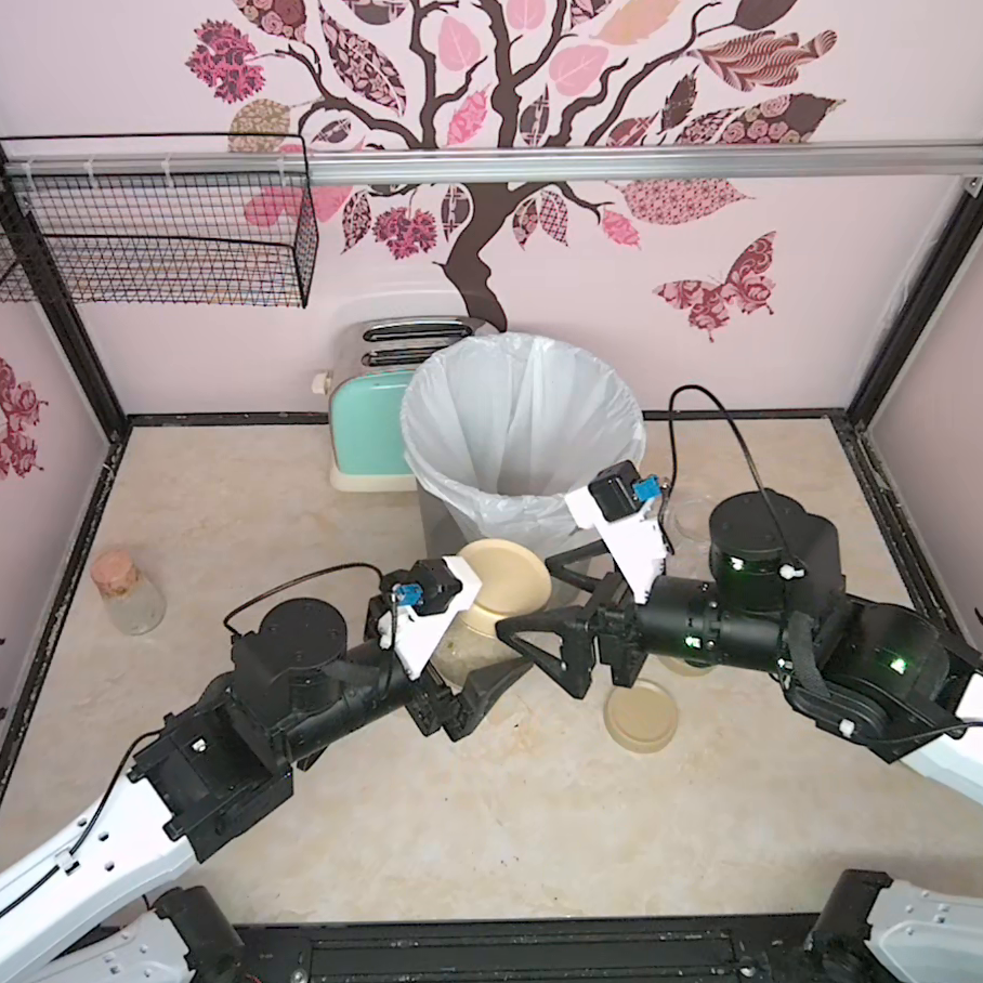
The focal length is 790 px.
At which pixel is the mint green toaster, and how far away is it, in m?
(367, 397), 1.025 m
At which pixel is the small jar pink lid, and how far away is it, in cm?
(131, 597), 93.8 cm
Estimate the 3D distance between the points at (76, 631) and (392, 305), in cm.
60.5
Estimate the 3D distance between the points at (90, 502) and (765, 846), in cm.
102.7
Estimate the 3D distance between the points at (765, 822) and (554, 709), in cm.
25.5
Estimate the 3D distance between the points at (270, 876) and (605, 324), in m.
0.852
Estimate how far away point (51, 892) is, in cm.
44.8
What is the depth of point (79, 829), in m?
0.473
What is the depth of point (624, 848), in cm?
83.8
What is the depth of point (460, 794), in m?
0.870
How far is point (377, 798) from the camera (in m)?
0.872
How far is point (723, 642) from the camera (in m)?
0.521
